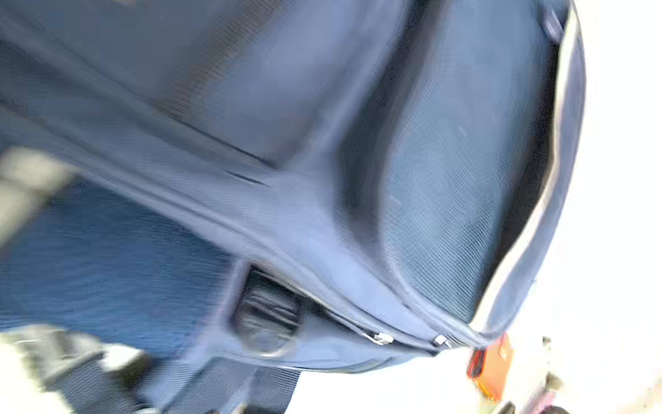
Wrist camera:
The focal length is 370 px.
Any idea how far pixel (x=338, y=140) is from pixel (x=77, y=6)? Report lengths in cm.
7.9 centimetres
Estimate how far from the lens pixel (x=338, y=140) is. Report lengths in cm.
14.1 centimetres
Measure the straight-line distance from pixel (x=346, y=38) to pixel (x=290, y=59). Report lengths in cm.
2.6 centimetres
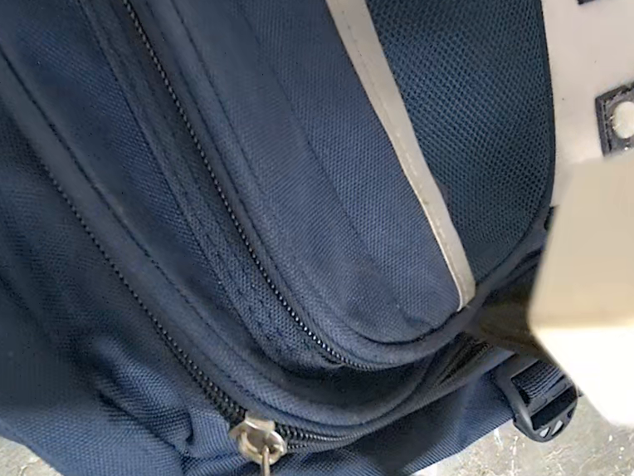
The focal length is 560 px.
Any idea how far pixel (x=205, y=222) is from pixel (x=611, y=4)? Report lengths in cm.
19.5 centimetres
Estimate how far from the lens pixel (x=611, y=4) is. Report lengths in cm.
24.1 centimetres
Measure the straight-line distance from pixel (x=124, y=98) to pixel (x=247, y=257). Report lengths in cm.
4.7 centimetres
